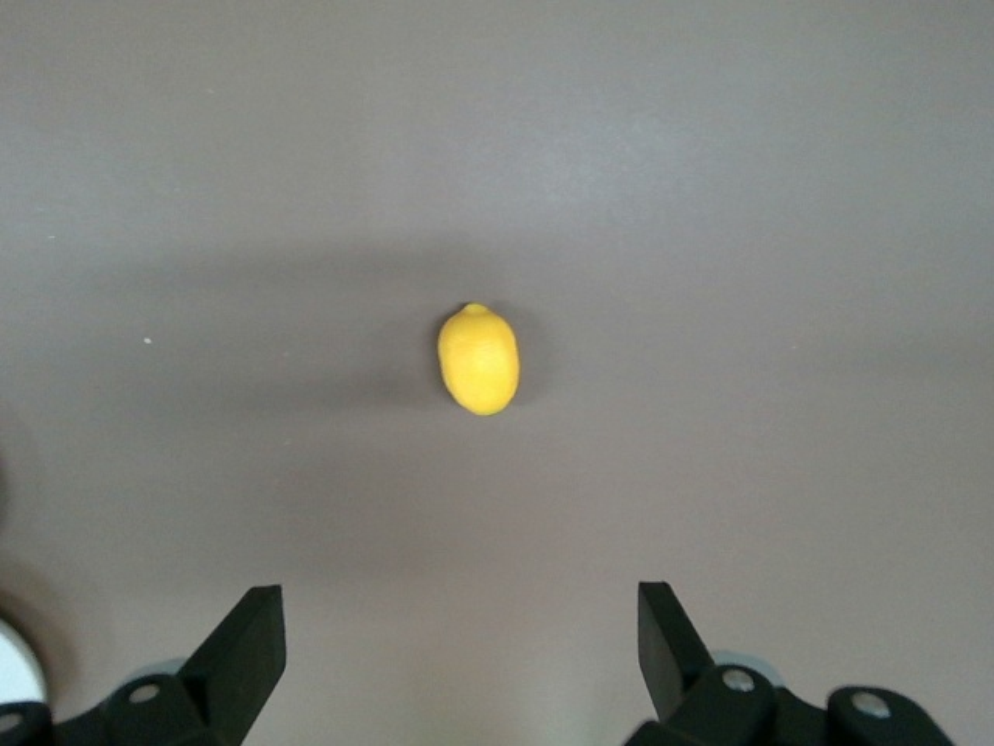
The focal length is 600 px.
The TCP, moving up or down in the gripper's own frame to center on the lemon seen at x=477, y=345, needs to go 0.05 metres up.
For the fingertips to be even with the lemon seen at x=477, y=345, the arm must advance 0.31 metres.
